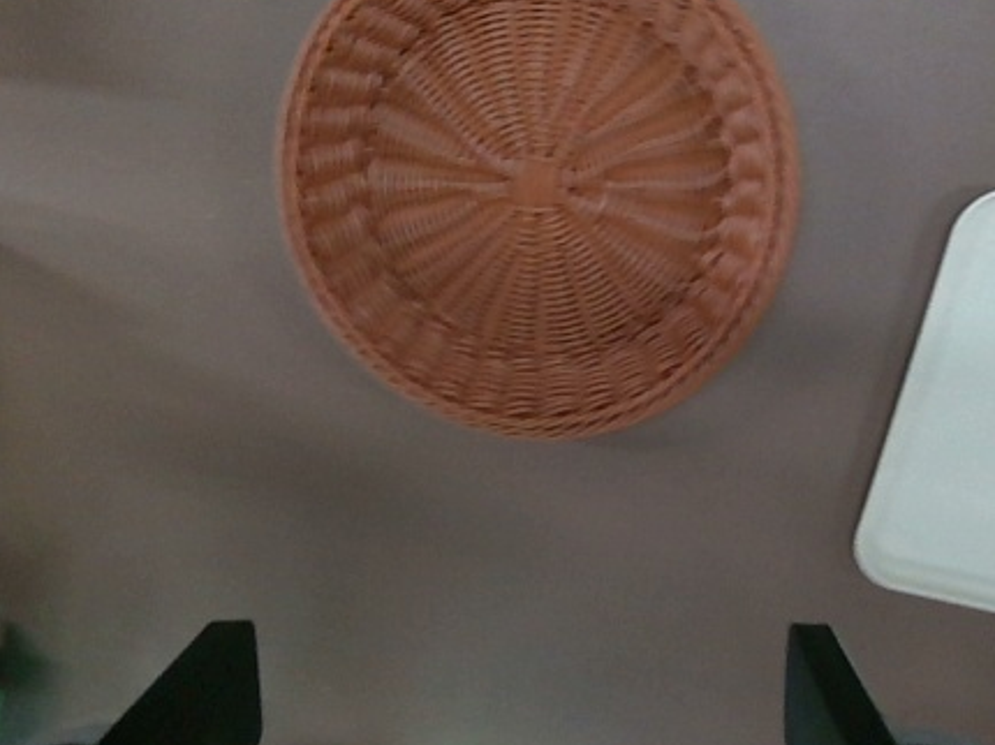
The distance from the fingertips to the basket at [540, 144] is 41 centimeters.
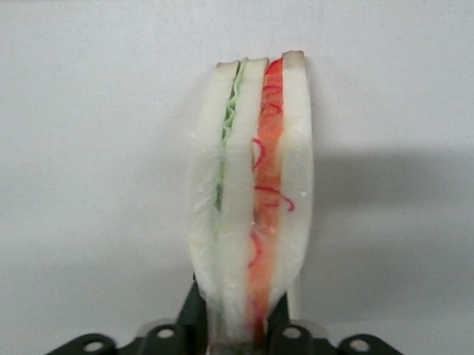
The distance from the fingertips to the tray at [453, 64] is 16 centimeters.
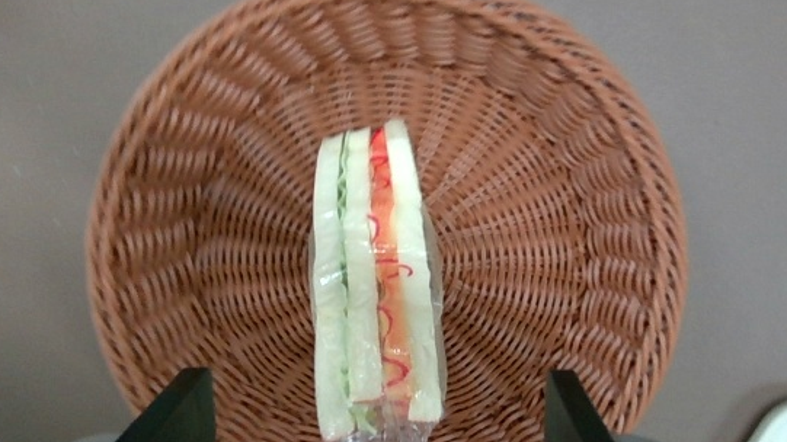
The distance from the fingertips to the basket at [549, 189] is 18 centimeters.
